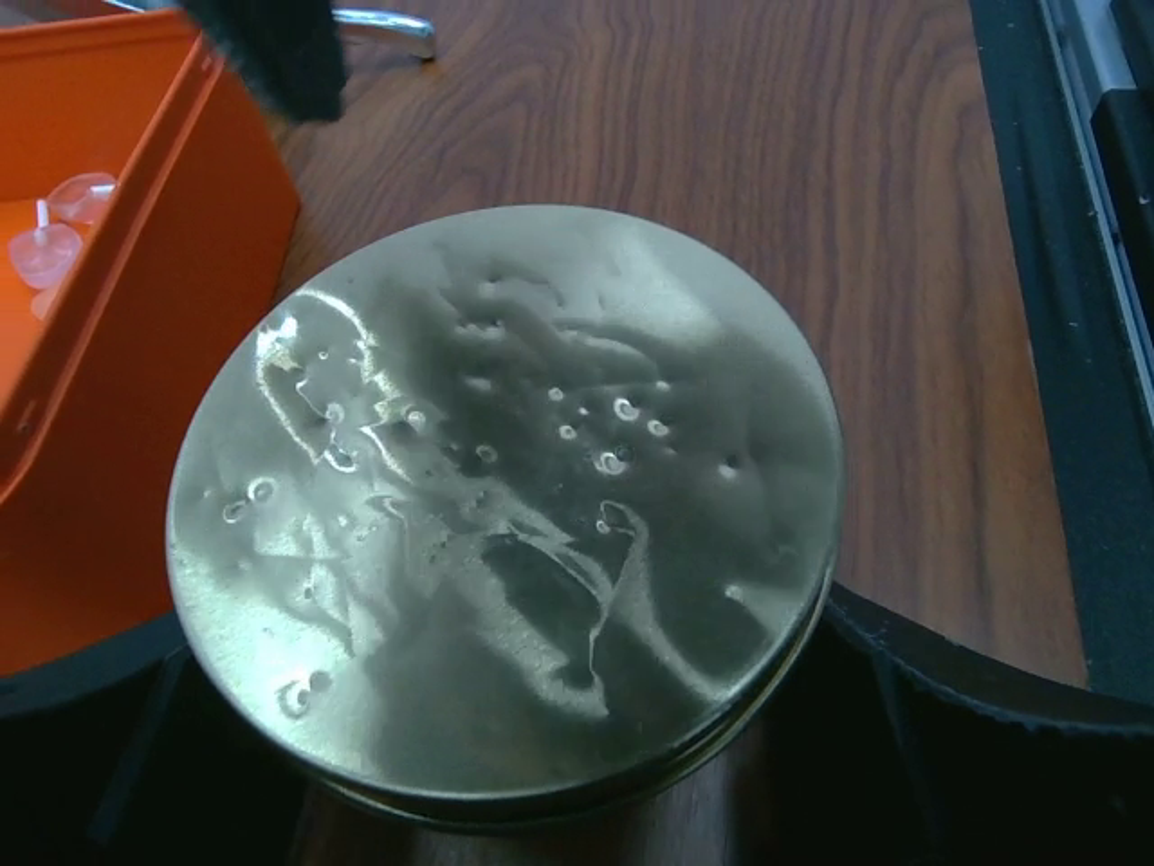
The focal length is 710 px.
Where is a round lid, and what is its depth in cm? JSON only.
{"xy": [507, 497], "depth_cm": 8.1}
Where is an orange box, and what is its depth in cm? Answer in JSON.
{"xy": [127, 98], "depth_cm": 22.9}
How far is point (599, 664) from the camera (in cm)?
7.1
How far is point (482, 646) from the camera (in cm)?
7.3
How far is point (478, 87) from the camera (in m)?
0.284
